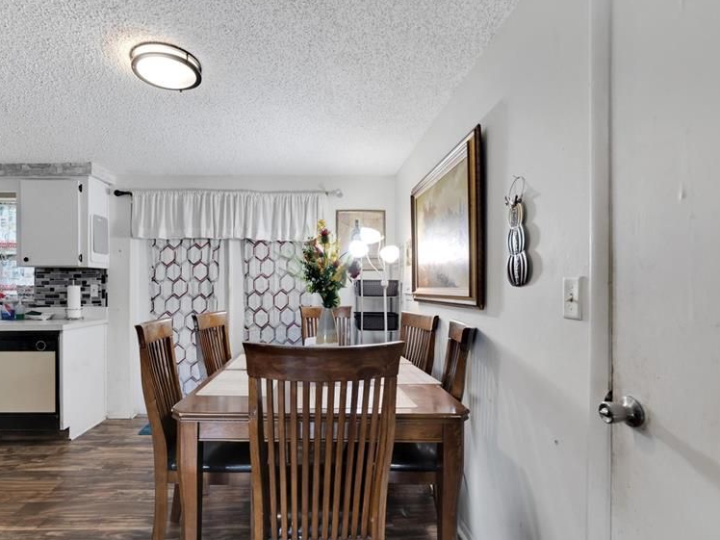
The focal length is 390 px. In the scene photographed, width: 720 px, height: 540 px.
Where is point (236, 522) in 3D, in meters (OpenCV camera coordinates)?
(-0.66, 1.32, 1.99)

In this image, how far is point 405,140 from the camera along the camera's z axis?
116 inches

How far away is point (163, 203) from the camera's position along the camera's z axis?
3577 mm

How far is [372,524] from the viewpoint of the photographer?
1.24 m

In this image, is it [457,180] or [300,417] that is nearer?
[300,417]

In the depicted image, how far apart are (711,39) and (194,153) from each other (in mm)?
3043

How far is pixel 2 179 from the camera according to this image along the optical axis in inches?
126

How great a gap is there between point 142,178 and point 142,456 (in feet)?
8.27

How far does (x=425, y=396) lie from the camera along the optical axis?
5.37ft

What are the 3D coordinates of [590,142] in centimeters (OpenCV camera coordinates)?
(60, -34, 111)

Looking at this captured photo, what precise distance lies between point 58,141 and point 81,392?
203cm

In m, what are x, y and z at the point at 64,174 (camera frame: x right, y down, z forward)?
(-2.62, -0.84, 3.20)

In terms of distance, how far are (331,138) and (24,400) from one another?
10.3 feet

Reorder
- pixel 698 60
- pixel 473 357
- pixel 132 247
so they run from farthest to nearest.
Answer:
pixel 132 247 → pixel 473 357 → pixel 698 60

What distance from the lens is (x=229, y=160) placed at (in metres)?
3.26

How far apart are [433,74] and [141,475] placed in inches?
116

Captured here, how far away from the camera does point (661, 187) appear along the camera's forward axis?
0.93 metres

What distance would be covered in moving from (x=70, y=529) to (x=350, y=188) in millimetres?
3234

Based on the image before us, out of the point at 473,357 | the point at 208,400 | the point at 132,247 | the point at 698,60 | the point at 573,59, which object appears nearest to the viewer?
the point at 698,60

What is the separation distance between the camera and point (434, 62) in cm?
190

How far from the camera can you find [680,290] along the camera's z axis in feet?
2.90

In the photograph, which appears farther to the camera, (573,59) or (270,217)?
(270,217)

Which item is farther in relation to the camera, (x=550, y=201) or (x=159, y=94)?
(x=159, y=94)
